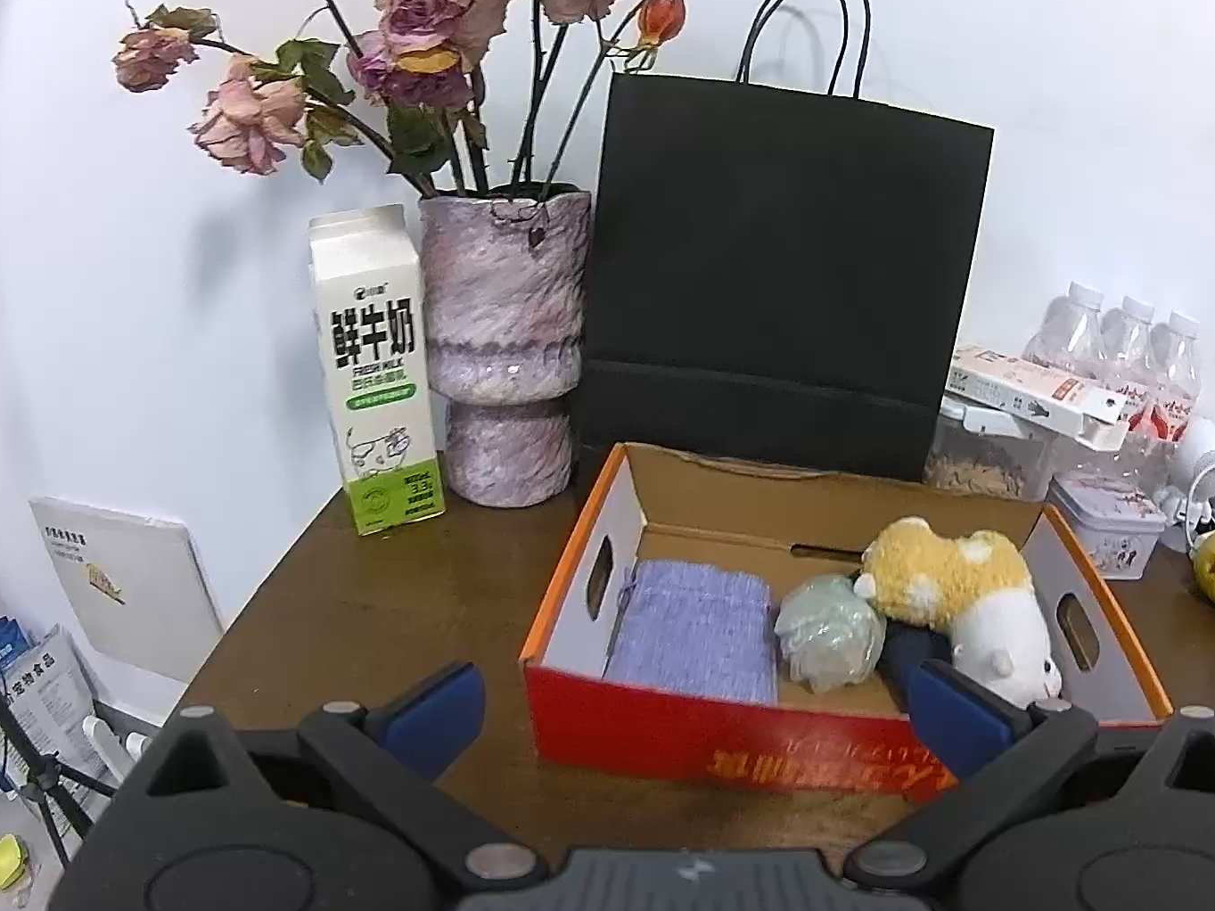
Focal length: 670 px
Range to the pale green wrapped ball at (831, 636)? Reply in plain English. The pale green wrapped ball at (831, 636) sits 0.339 m from the camera.
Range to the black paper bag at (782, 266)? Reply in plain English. The black paper bag at (782, 266) sits 0.410 m from the camera.
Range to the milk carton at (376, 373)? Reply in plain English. The milk carton at (376, 373) sits 0.406 m from the camera.
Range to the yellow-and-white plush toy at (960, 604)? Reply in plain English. The yellow-and-white plush toy at (960, 604) sits 0.344 m from the camera.
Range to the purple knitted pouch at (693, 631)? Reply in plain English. The purple knitted pouch at (693, 631) sits 0.387 m from the camera.
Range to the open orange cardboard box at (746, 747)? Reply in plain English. The open orange cardboard box at (746, 747) sits 0.282 m from the camera.
